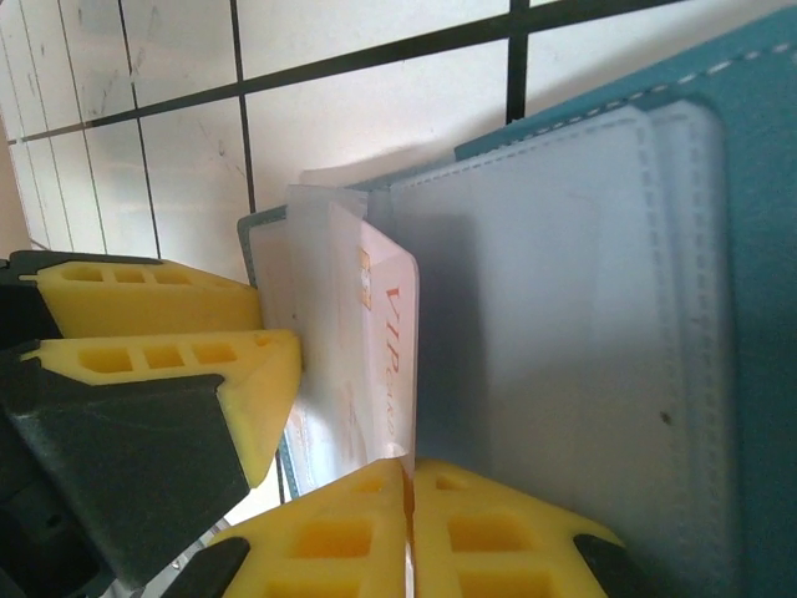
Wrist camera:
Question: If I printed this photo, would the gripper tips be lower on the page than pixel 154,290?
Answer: yes

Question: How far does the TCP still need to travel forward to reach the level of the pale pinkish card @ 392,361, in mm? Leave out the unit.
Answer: 10

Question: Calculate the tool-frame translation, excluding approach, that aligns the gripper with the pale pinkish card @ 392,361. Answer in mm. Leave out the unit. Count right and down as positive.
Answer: -3, -22

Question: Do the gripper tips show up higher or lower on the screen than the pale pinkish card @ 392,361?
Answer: lower

